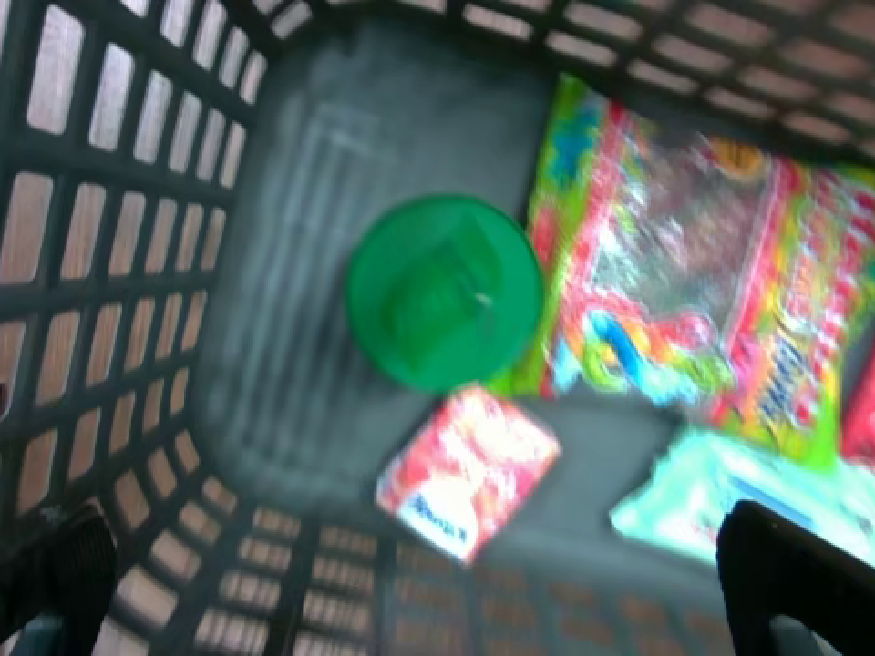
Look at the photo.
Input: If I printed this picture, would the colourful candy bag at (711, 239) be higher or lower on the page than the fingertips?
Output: higher
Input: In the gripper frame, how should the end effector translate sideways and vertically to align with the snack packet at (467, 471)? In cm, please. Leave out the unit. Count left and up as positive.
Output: -2.2, -9.8
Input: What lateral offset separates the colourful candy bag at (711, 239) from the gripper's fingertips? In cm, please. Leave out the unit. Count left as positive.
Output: -12.5
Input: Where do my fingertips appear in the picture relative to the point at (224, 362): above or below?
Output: below
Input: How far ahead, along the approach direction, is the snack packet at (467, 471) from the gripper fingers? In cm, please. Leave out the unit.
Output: 13.6
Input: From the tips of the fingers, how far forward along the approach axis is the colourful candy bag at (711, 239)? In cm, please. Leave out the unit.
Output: 17.2
